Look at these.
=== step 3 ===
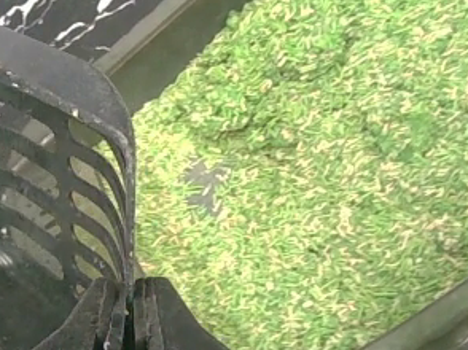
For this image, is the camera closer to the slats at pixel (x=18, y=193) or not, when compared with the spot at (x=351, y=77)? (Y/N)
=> Y
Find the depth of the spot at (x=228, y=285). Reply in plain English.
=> Roughly 391 millimetres from the viewpoint.
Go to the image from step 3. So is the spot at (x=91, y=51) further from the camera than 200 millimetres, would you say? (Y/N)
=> Y
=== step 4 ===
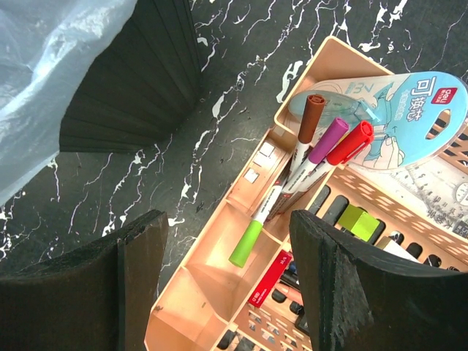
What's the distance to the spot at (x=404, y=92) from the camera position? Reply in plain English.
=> Its depth is about 209 millimetres.
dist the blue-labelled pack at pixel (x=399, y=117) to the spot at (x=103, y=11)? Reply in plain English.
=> 202 millimetres or so.
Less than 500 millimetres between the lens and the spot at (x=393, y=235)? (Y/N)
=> Y
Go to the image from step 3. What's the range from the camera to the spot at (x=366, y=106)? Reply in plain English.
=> 379 millimetres or so.
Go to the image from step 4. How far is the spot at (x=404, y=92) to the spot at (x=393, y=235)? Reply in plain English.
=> Approximately 172 millimetres.
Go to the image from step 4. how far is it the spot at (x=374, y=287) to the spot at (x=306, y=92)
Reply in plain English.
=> About 235 millimetres apart.
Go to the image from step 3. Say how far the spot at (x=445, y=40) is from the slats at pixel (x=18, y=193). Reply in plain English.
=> 279 millimetres
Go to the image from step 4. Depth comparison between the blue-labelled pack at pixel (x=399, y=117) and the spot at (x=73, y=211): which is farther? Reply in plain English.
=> The spot at (x=73, y=211) lies farther out.
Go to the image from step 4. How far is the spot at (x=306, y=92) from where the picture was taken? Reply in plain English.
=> Around 272 millimetres.
